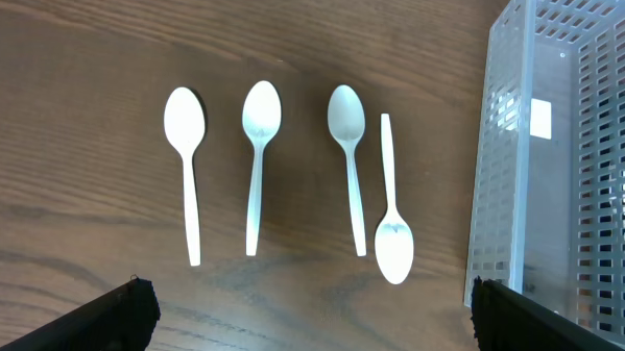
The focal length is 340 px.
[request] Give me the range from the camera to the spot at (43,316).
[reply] Looks like 28 cm.
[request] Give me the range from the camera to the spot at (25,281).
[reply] Looks like 28 cm.
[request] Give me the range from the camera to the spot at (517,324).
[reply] Looks like 7 cm.
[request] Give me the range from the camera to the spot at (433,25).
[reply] Looks like 39 cm.
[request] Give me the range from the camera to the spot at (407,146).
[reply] Looks like 35 cm.
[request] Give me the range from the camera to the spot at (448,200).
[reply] Looks like 34 cm.
